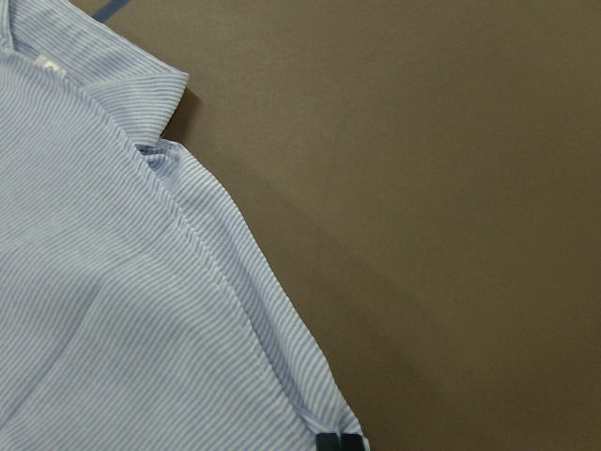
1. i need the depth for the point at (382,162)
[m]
0.219 m.
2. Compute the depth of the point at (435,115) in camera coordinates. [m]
0.222 m.
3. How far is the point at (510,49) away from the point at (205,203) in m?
0.178 m.
